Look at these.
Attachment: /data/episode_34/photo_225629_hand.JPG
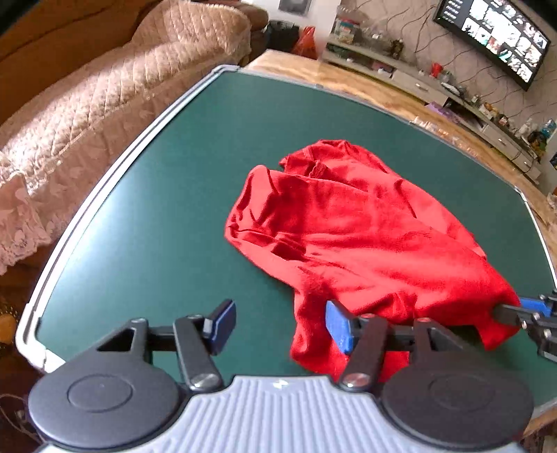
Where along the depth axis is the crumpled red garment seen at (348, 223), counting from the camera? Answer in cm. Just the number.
21.8
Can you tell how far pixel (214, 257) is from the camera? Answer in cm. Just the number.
22.6
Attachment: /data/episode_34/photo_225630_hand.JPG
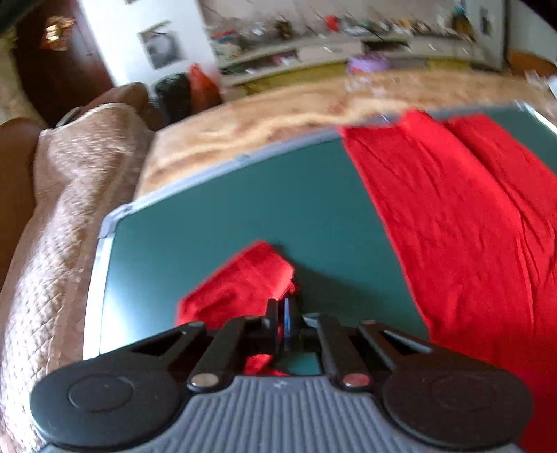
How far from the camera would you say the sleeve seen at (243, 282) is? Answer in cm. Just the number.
20.2
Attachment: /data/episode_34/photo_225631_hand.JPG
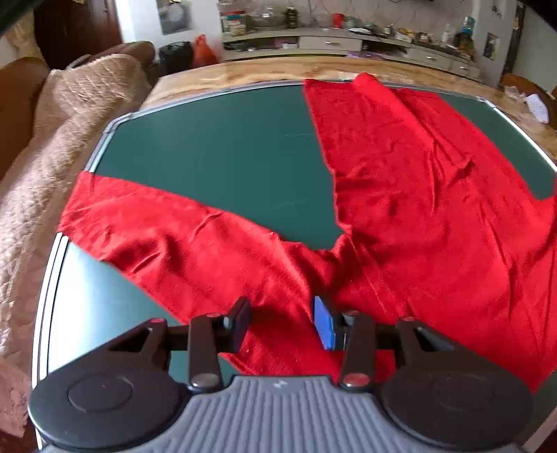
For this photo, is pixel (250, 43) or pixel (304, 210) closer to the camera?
pixel (304, 210)
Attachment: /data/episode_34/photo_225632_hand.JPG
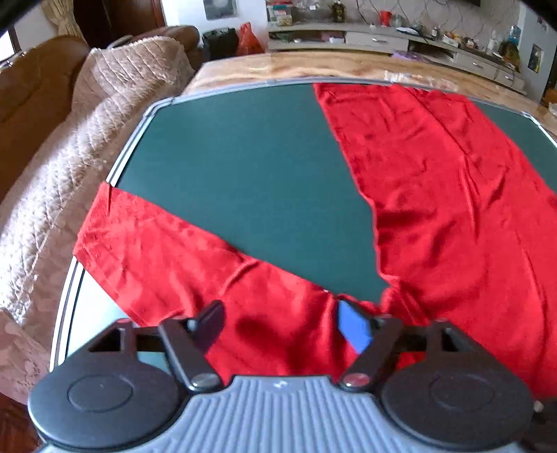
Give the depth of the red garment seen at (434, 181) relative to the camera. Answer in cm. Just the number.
23.0
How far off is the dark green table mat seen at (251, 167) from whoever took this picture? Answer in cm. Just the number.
25.6
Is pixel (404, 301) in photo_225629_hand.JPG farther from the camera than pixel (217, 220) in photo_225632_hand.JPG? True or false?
False
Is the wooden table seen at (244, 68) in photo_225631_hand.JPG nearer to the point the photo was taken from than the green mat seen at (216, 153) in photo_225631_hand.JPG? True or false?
False
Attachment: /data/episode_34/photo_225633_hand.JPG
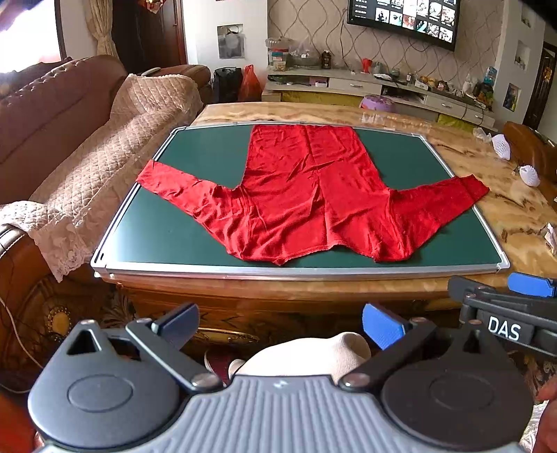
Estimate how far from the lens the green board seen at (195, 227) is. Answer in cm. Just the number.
48.9
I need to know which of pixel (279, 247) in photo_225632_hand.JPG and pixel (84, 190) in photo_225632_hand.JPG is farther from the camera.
pixel (84, 190) in photo_225632_hand.JPG
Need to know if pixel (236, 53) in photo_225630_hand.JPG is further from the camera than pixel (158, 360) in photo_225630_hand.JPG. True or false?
True
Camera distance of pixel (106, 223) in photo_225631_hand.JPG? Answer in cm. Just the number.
22.5
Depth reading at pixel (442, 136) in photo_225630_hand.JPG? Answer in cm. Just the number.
25.5
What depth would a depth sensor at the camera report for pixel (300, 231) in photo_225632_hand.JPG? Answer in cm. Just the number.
20.8
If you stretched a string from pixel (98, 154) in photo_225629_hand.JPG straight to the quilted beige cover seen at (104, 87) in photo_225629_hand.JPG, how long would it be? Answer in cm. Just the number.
26.3
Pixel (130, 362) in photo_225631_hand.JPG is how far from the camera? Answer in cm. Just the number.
5.9
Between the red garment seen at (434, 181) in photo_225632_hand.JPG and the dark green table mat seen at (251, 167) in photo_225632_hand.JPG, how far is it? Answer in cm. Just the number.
19.2
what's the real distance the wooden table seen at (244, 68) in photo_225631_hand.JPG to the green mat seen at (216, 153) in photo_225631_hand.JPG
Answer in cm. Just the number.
40.5
